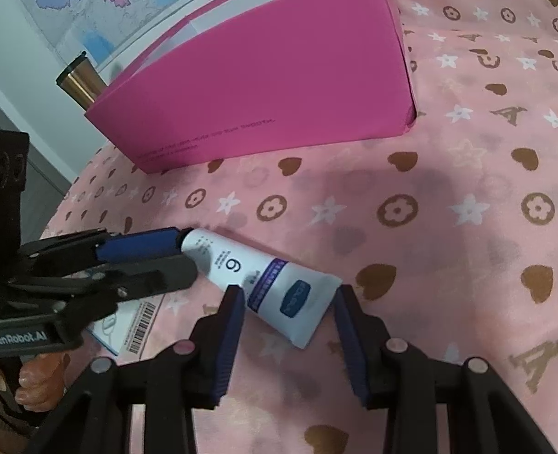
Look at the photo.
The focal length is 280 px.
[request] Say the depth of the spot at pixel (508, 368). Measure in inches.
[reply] 2.8 in, roughly.
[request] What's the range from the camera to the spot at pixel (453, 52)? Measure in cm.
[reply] Its depth is about 18.5 cm.
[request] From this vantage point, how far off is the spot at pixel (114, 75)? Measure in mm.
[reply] Its depth is about 536 mm.
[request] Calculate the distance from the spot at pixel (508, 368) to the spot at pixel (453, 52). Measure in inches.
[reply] I'd say 9.9 in.
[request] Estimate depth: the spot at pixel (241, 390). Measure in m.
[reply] It's roughly 0.118 m from the lens.
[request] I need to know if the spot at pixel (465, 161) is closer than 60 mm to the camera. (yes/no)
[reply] no
